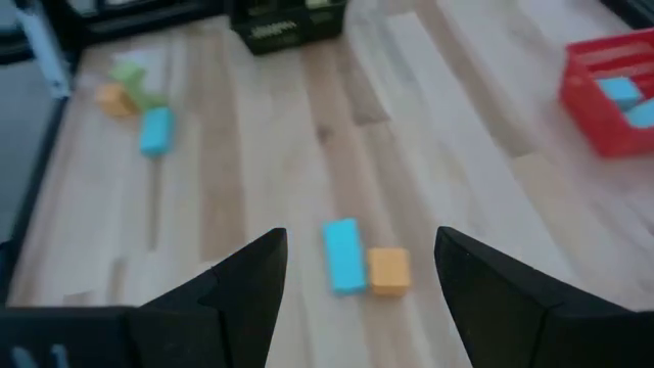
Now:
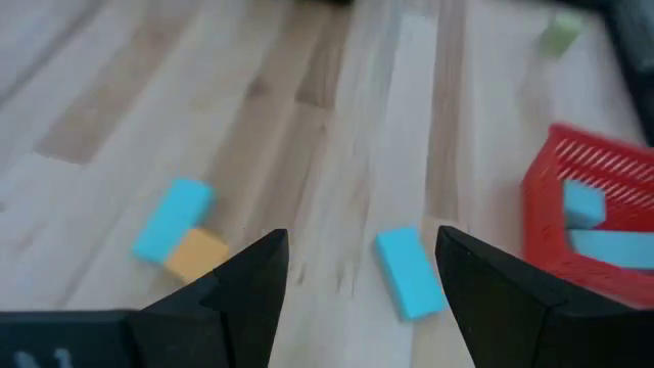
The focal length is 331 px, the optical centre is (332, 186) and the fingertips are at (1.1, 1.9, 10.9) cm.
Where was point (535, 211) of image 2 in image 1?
[586, 113]
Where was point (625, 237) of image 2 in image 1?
out of view
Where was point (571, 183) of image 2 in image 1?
[603, 80]
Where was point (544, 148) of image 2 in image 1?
[567, 66]
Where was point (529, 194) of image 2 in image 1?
[571, 102]
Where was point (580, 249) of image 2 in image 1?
[638, 125]
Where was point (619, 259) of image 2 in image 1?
out of view
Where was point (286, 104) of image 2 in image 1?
[352, 133]
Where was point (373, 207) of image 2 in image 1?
[470, 175]
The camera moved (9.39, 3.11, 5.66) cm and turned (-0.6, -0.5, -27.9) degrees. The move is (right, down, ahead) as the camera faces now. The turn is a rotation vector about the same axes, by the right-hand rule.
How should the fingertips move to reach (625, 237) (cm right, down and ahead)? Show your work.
In image 1: out of view, so can't triangulate
Depth ≈ 25.2 cm
Right of the camera ≈ 22.7 cm
Down from the camera ≈ 3.9 cm
Offset = (right, down, depth) − fingertips = (22.7, 3.9, 25.2) − (1.1, 1.9, 10.9) = (21.6, 2.0, 14.3) cm
Would closing now pinch that exact spot? no
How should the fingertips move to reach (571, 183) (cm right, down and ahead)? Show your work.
In image 1: (603, 80)
Lens distortion: small
Corrected for the turn = (603, 80) rotated by (0.6, 0.5, 27.9) degrees = (627, 217)
Disparity in x = 627 − 571 = 56 px
Pixels from centre = 627 − 332 = 295 px
Depth = (focal length × move right − pixels from centre × move ahead) / disparity = (331 × 9.39 − 295 × 5.66) / 56 = (3108.09 − 1669.7) / 56 = 1438.39 / 56 = 25.7 cm
Right of the camera ≈ 18.9 cm
Down from the camera ≈ -0.3 cm
Offset = (right, down, depth) − fingertips = (18.9, -0.3, 25.7) − (1.1, 1.9, 10.9) = (17.8, -2.2, 14.8) cm
Would closing now pinch that exact spot? no
